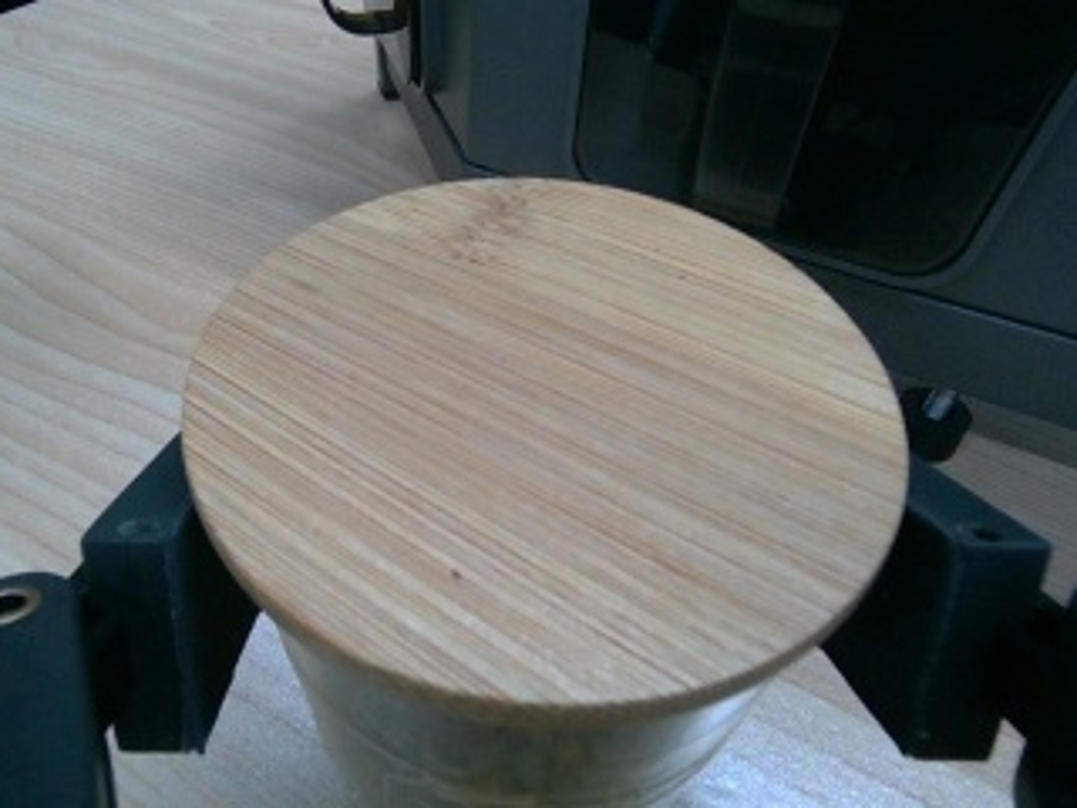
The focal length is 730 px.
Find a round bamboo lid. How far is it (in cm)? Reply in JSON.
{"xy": [546, 442], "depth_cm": 5.7}
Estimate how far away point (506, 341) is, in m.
0.064
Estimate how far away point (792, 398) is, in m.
0.059
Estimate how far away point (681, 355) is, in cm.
6.3
